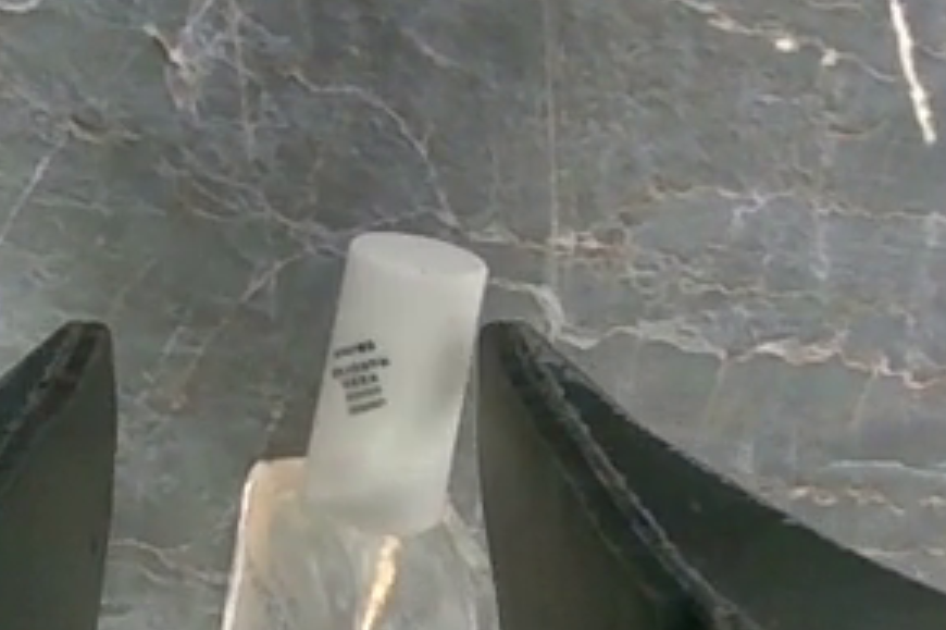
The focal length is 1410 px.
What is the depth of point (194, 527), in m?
0.18
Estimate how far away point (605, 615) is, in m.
0.08
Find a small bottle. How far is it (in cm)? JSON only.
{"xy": [350, 618], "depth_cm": 15.8}
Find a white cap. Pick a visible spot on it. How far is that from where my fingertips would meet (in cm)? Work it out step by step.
Where the fingertips would meet: pixel (294, 350), depth ≈ 15.0 cm
White cap: pixel (415, 282), depth ≈ 15.7 cm
Ahead = object depth - fingertip depth = 15.7 - 15.0 = 0.7 cm
Right of the fingertips ≈ 1.3 cm
Down from the fingertips ≈ -0.7 cm
Straight-line distance = √(ahead² + right² + down²) = √(0.7² + 1.3² + (-0.7)²) = 1.6 cm
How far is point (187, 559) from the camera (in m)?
0.18
